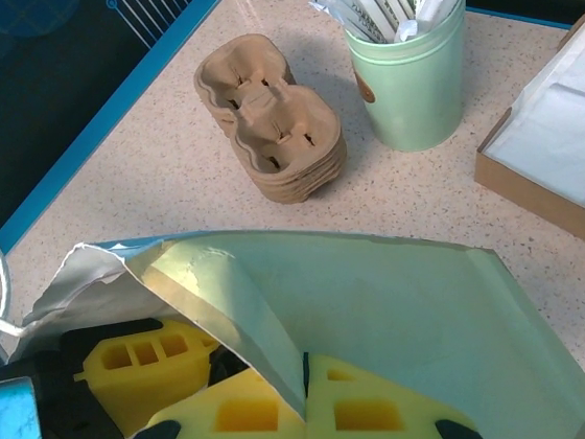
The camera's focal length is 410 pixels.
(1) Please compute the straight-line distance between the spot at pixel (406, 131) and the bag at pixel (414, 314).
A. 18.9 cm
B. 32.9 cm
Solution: B
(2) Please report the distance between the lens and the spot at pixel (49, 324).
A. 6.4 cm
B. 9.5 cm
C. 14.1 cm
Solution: C
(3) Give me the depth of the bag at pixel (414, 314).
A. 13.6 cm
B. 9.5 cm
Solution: A
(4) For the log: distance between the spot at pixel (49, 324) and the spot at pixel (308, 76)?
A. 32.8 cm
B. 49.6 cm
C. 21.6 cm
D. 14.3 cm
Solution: B
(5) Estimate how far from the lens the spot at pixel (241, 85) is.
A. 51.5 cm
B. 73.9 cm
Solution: A
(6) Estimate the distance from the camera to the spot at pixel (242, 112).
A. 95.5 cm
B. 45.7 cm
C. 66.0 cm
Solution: B
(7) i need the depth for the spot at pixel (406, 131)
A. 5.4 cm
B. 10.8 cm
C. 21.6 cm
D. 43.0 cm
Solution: D
